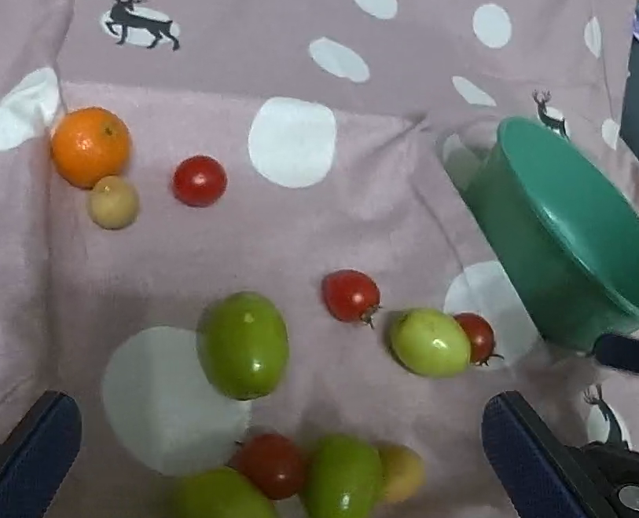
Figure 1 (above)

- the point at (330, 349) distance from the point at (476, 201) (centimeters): 16.5
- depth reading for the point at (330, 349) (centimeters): 25.3
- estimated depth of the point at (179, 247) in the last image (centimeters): 24.9
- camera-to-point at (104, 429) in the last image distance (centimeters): 17.3
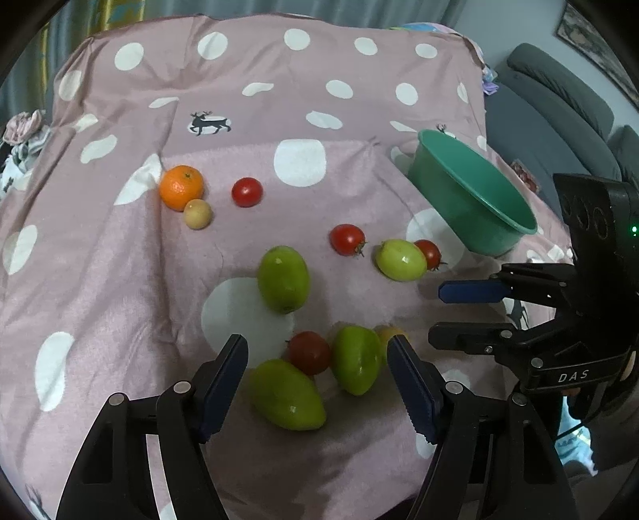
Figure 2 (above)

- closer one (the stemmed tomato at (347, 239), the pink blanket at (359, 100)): stemmed tomato
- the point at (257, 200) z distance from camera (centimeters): 22.5
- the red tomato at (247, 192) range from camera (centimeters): 21.5
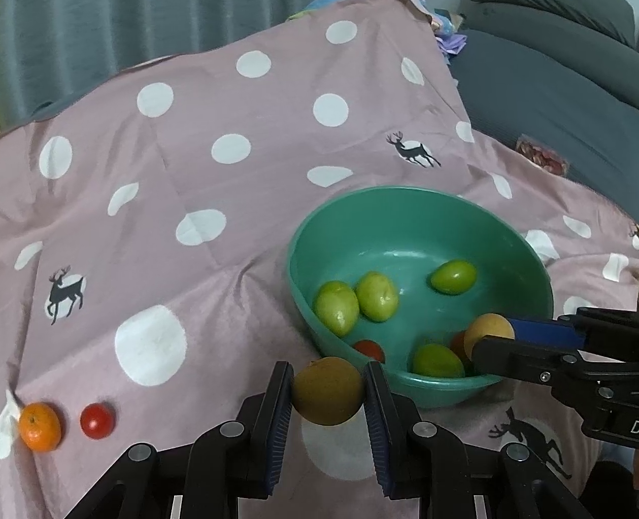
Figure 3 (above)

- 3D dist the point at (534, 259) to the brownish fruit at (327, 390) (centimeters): 21.9
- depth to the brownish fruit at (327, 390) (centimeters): 10.0
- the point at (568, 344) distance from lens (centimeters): 12.6
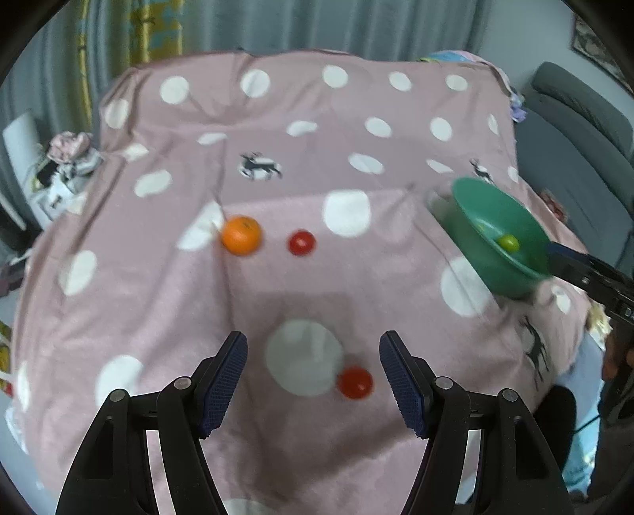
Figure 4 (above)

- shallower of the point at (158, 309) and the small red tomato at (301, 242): point at (158, 309)
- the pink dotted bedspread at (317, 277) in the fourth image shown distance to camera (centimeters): 25.8
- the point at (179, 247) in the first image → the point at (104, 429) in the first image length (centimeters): 10.8
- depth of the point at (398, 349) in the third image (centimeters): 24.5
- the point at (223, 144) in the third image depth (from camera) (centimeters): 50.2
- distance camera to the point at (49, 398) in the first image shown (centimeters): 9.3
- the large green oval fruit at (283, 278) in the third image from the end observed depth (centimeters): 15.8
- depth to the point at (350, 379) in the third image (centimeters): 10.5
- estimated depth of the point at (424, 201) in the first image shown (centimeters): 33.9
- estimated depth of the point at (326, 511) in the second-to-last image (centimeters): 15.0
